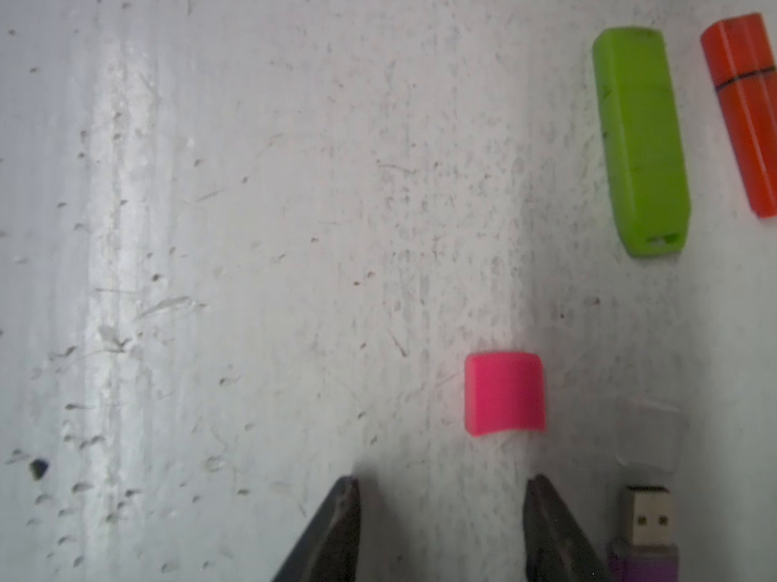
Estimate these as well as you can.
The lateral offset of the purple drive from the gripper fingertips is two inches to the right.
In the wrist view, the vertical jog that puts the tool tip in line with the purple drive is one inch down.
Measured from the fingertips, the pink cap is one inch away.
